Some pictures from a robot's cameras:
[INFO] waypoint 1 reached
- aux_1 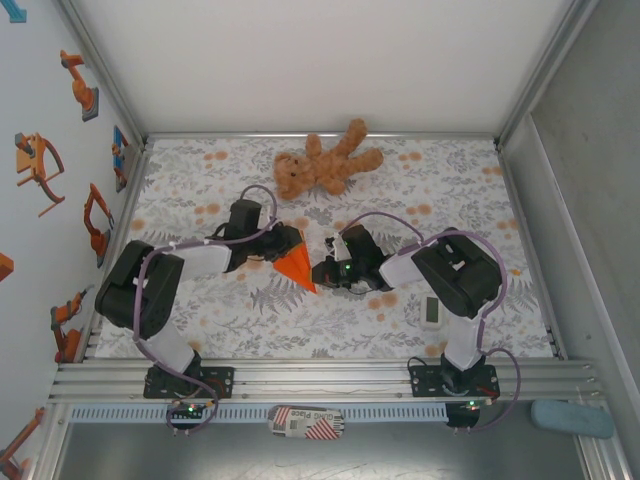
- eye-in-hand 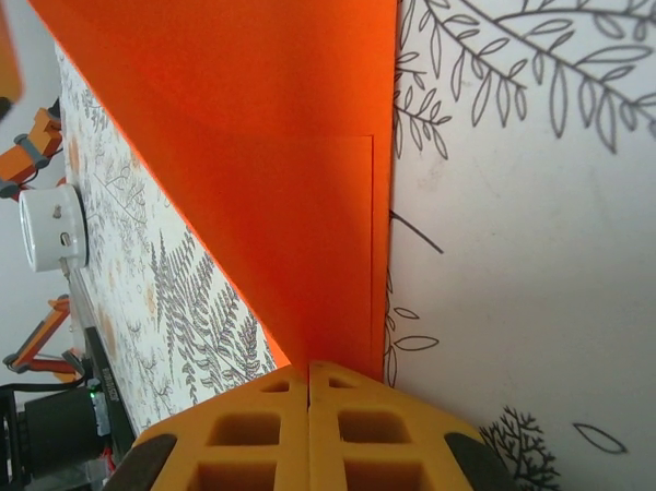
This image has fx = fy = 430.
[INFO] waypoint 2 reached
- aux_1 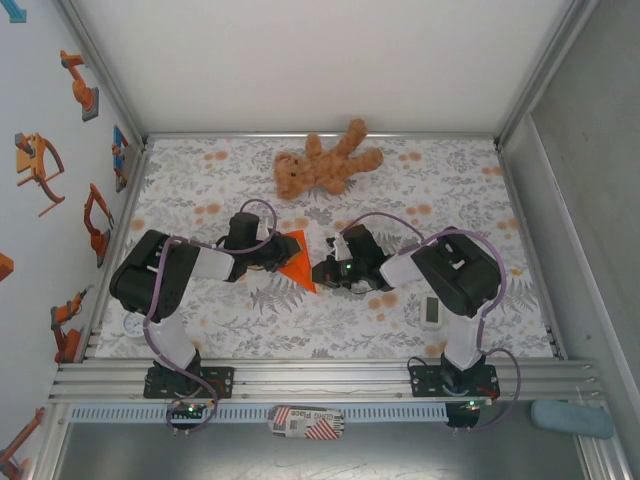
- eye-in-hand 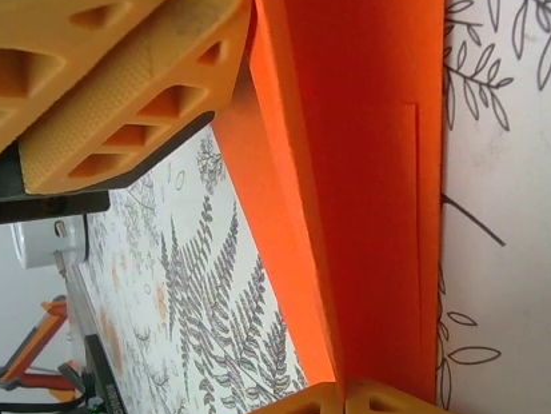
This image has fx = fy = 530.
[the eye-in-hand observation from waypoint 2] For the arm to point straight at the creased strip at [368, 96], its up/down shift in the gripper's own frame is 53 millimetres up.
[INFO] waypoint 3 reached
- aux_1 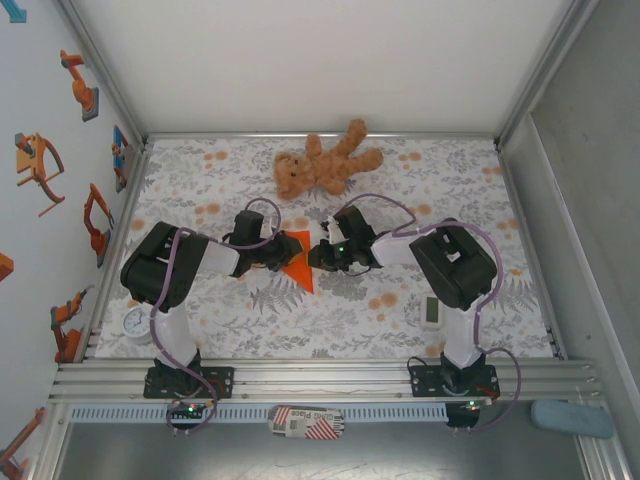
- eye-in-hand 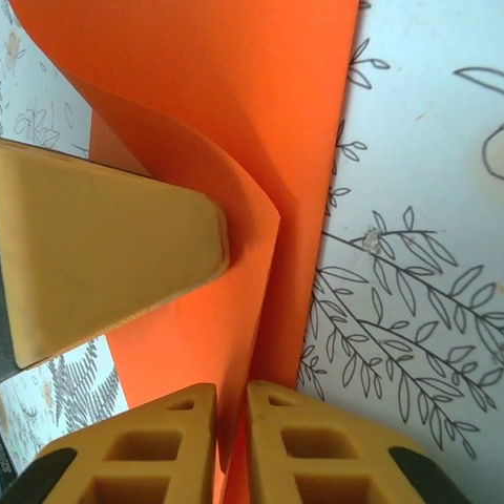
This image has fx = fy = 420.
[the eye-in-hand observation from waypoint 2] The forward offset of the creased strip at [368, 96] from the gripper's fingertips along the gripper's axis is 9 millimetres.
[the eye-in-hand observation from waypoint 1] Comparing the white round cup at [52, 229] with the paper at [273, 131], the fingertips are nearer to the paper.
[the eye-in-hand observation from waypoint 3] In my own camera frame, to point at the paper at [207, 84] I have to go up.
